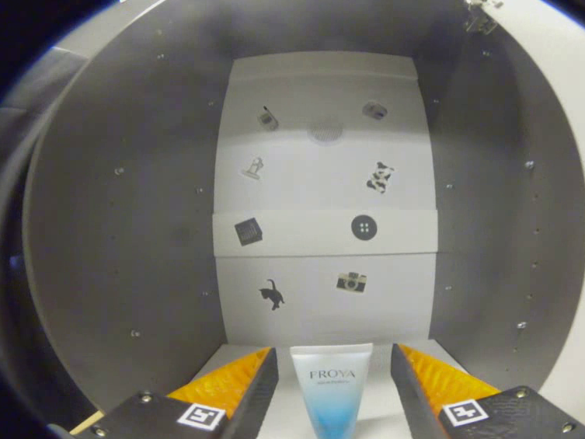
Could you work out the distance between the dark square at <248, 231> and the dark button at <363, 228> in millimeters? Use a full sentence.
As the crow flies, the dark square at <248, 231> to the dark button at <363, 228> is 184 mm.

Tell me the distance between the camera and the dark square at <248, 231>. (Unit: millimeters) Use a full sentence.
From where the picture was taken, the dark square at <248, 231> is about 405 mm away.

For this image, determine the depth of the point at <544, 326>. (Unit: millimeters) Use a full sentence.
The camera's distance to the point at <544, 326> comes out to 113 mm.

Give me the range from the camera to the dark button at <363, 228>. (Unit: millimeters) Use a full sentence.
The dark button at <363, 228> is at a depth of 387 mm.

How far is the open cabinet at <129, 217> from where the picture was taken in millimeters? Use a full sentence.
The open cabinet at <129, 217> sits 208 mm from the camera.

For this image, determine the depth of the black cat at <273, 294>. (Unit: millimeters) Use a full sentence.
The depth at the black cat at <273, 294> is 389 mm.

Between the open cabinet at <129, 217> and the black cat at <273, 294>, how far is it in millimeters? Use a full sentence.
In the real scene, the black cat at <273, 294> and the open cabinet at <129, 217> are separated by 262 mm, point to point.

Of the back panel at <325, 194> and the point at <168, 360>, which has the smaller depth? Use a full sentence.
Of the back panel at <325, 194> and the point at <168, 360>, the lower depth value goes to the point at <168, 360>.

